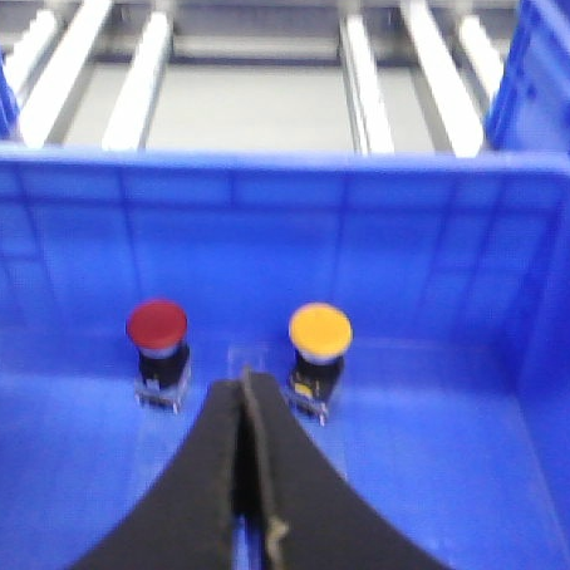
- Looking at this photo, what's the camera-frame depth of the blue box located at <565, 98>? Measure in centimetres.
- 48.1 cm from the camera.
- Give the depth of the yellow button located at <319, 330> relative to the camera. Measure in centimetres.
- 38.3 cm, roughly.
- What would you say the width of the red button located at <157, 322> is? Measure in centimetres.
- roughly 3.7 cm
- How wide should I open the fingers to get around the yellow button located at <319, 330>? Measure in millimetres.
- It's about 38 mm across.
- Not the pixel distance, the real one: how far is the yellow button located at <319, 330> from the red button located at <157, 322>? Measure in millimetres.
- roughly 102 mm
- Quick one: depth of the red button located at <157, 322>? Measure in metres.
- Depth: 0.391 m.
